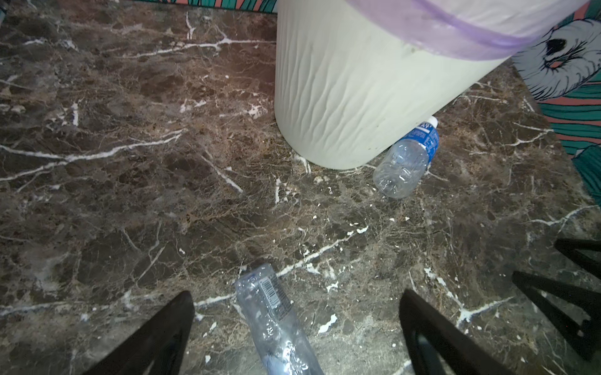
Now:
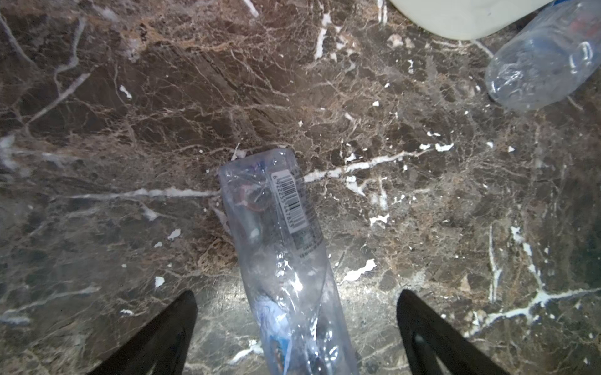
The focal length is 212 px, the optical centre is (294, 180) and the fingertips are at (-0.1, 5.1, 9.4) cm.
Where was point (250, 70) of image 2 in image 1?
[243, 220]
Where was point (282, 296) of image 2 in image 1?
[280, 352]
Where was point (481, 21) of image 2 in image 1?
[365, 154]
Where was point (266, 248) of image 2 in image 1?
[263, 321]
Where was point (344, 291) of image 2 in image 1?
[320, 340]
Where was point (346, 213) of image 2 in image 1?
[311, 287]
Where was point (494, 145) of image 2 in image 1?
[395, 219]
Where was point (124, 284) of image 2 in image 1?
[188, 364]
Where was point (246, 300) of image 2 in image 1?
[259, 360]
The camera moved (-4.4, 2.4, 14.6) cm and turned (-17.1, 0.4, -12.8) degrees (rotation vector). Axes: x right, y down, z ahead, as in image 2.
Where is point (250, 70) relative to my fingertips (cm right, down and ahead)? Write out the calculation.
Match in image 1: (243, 220)
Lens distortion: small, but non-square pixels can throw off triangulation
Depth by eye ≈ 16.2 cm
Right of the camera ≈ -3.3 cm
Down from the camera ≈ -7.9 cm
From the fingertips = (right, down, depth) − fingertips = (-3.3, -7.9, 16.2) − (-0.1, 5.1, 9.4) = (-3.2, -13.0, 6.8) cm
Would closing now pinch that exact spot? no
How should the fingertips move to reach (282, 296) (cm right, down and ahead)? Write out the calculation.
Match in image 1: (280, 352)
Lens distortion: small, but non-square pixels can throw off triangulation
Depth by eye ≈ 11.1 cm
Right of the camera ≈ -0.6 cm
Down from the camera ≈ 5.7 cm
From the fingertips = (right, down, depth) − fingertips = (-0.6, 5.7, 11.1) − (-0.1, 5.1, 9.4) = (-0.5, 0.6, 1.7) cm
Would closing now pinch that exact spot? maybe
